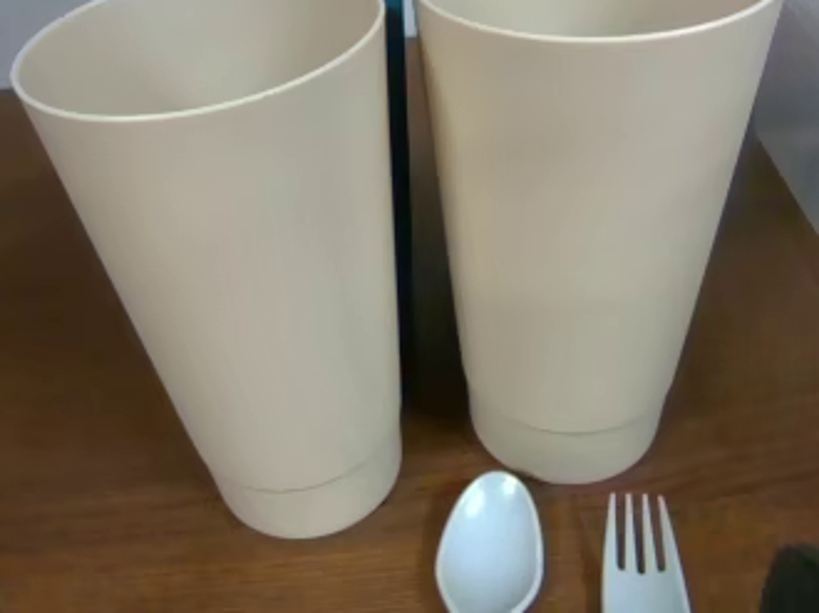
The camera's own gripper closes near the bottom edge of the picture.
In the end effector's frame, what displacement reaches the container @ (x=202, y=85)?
Reaching the container @ (x=202, y=85) means the fingers travel 5.4 cm left, 2.6 cm up and 17.5 cm forward.

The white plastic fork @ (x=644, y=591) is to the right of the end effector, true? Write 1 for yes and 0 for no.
1

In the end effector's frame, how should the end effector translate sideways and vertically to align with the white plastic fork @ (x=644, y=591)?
In the gripper's own frame, pointing the fingers straight at the white plastic fork @ (x=644, y=591) calls for a shift of 7.9 cm right and 11.3 cm down.

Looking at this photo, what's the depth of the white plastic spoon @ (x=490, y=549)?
By my estimate, the white plastic spoon @ (x=490, y=549) is 25.7 cm from the camera.

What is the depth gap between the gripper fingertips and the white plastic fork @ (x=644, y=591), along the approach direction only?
The gripper's remaining advance to be level with the white plastic fork @ (x=644, y=591) is 11.1 cm.

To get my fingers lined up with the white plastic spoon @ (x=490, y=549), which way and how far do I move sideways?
The TCP must translate sideways to align with the white plastic spoon @ (x=490, y=549), by 3.4 cm right.

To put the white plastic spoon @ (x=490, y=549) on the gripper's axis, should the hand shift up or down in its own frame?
In the tool frame, pointing straight at the white plastic spoon @ (x=490, y=549) requires the gripper to move down.

